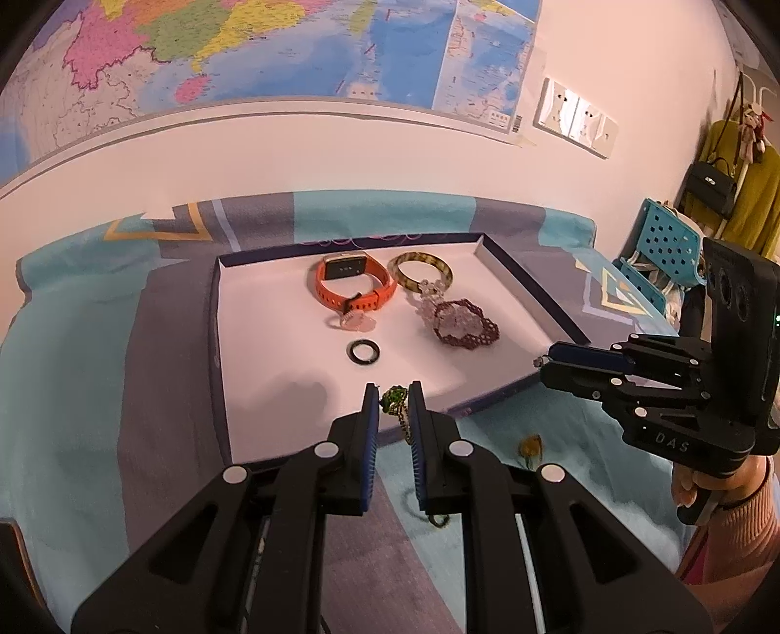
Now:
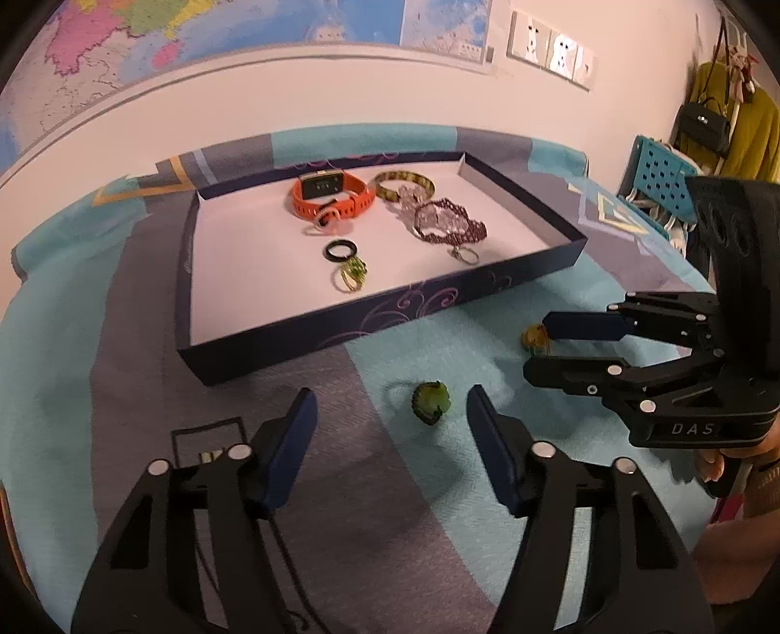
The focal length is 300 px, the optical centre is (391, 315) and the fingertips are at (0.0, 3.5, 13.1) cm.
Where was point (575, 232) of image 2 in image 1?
[577, 331]
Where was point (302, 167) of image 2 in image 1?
[326, 244]
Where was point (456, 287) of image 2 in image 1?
[470, 406]
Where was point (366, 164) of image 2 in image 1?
[389, 244]
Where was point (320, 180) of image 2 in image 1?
[343, 262]
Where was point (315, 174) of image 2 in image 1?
[339, 257]
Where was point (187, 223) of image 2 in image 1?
[211, 298]
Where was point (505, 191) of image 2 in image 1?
[517, 281]
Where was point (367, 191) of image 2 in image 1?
[390, 283]
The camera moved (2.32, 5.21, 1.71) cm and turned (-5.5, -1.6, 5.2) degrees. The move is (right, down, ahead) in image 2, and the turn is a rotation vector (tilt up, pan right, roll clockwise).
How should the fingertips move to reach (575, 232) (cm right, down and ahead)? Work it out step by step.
In image 1: (577, 331)
Lens distortion: too large to triangulate
Depth ≈ 22.1 cm
Right of the camera ≈ 16.2 cm
Down from the camera ≈ -7.3 cm
From the fingertips = (right, down, depth) - fingertips = (16.2, -7.3, 22.1) - (0.0, 3.5, 13.1) = (16.2, -10.8, 9.0) cm
Between the fingers? no
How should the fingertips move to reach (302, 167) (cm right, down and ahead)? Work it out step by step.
In image 1: (326, 244)
Lens distortion: too large to triangulate
Depth ≈ 24.9 cm
Right of the camera ≈ -8.4 cm
Down from the camera ≈ -13.9 cm
From the fingertips = (right, down, depth) - fingertips = (-8.4, -13.9, 24.9) - (0.0, 3.5, 13.1) = (-8.4, -17.4, 11.8) cm
Between the fingers? no
